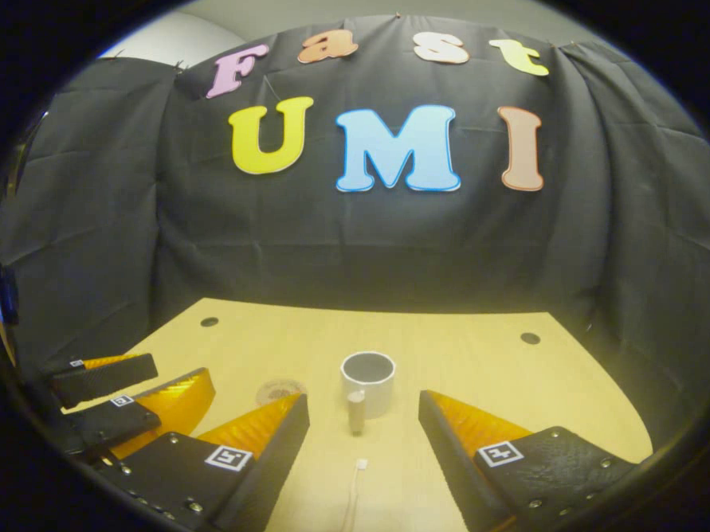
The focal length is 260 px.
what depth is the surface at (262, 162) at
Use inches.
About 29.6 inches

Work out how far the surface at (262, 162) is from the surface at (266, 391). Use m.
About 0.761 meters

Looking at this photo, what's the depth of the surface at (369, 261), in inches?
About 29.9 inches

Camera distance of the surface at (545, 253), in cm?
About 63.2 centimeters

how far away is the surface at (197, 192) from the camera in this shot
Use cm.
About 81.3 centimeters

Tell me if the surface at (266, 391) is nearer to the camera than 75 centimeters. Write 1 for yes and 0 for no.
1

